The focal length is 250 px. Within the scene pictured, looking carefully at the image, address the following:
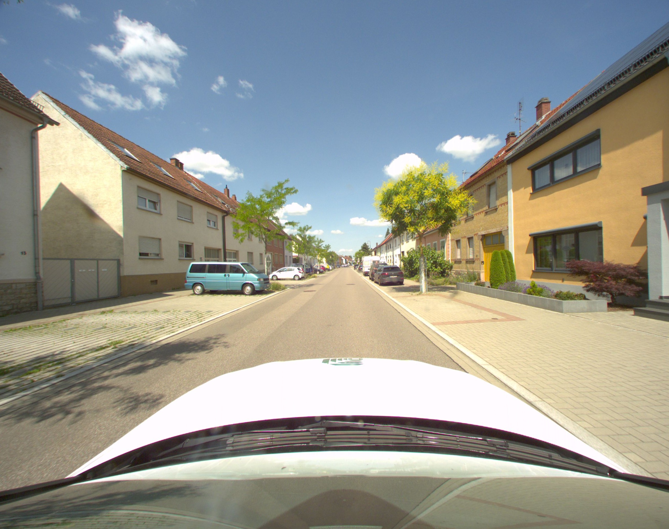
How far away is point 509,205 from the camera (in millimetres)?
13236

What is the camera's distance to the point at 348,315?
759 cm

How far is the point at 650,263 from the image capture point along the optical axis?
6181 millimetres

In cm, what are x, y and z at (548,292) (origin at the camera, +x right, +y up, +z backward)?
(752, -103, -900)

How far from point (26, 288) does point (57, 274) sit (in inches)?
51.8

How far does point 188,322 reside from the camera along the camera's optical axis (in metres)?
7.06

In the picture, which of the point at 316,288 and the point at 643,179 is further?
the point at 316,288

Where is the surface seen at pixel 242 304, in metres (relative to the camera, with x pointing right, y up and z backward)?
(-4.06, -1.72, -10.53)

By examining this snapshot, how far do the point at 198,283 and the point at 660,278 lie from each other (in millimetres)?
17647

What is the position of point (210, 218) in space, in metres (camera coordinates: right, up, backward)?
(-11.56, 3.96, -22.54)

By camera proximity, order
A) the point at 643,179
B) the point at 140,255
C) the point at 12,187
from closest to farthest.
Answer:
the point at 643,179 < the point at 12,187 < the point at 140,255

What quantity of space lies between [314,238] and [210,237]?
47.3 ft

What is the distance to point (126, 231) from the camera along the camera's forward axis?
44.5 ft

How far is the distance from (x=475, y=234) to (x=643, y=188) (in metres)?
9.84

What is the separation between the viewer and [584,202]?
9.01 m

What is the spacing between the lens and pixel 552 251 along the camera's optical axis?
413 inches

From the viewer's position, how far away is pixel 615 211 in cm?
795

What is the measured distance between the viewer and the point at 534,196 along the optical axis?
1148 centimetres

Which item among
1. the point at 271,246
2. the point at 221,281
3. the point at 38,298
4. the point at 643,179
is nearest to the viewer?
the point at 643,179

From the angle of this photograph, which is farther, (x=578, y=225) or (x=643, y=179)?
(x=578, y=225)

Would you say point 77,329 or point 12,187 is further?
point 12,187

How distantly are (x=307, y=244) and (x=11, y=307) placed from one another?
26716 millimetres

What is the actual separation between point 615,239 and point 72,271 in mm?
20826
